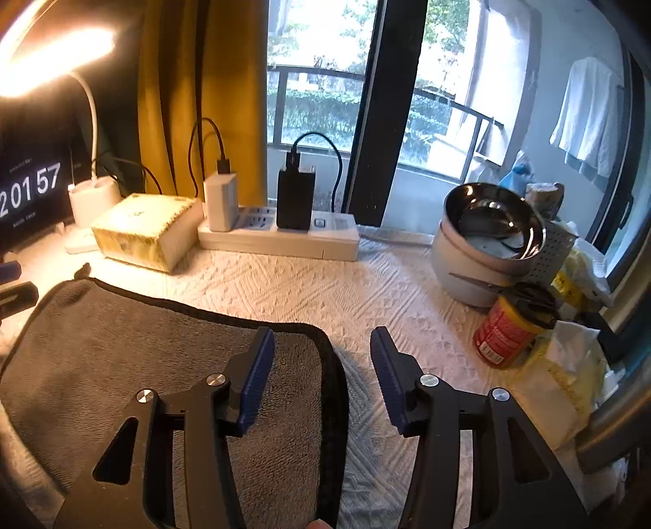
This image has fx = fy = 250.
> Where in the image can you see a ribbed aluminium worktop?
I don't see the ribbed aluminium worktop anywhere in the frame.
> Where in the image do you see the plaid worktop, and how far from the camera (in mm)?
I don't see any plaid worktop in this image.
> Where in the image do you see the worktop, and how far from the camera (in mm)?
<326, 285>, 257 mm
